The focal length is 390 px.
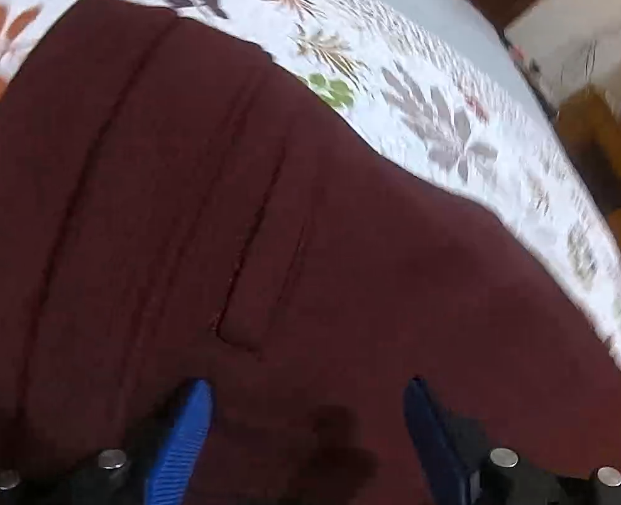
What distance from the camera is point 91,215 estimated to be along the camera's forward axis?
0.096 meters

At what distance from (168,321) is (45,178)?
5.5 centimetres

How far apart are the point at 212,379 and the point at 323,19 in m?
0.390

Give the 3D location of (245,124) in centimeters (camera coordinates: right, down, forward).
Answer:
(-2.4, -4.9, 14.1)

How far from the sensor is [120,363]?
0.091 m

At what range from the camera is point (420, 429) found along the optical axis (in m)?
0.094

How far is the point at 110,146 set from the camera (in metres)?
0.105

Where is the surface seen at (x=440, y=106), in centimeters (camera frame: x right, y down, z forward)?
(14.6, -16.6, 40.2)

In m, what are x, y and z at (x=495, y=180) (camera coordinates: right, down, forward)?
(0.196, -0.080, 0.377)

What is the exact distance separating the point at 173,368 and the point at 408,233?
12.3cm

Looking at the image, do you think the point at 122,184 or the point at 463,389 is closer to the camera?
the point at 122,184

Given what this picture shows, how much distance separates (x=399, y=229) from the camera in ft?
0.581

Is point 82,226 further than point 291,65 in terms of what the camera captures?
No

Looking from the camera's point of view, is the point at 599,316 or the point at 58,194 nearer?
the point at 58,194

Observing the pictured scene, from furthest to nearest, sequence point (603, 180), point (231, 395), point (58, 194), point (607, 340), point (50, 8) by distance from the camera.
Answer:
point (603, 180), point (607, 340), point (50, 8), point (231, 395), point (58, 194)

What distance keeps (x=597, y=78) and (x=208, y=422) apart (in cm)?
276.3

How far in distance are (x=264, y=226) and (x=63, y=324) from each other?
0.074m

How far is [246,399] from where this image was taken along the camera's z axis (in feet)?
0.372

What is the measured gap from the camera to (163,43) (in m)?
0.128

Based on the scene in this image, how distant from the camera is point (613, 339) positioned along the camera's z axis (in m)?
0.434

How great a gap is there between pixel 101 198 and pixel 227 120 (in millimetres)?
57

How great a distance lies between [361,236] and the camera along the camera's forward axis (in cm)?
16.3

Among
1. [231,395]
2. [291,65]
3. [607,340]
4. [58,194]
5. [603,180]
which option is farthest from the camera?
[603,180]
